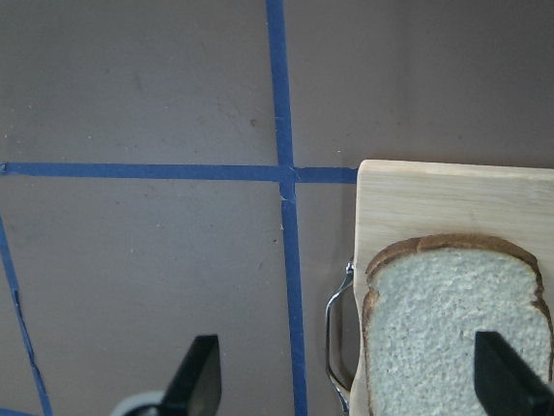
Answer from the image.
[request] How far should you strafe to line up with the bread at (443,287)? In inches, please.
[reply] right by 2.3
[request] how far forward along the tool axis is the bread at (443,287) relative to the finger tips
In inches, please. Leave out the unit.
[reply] 3.2
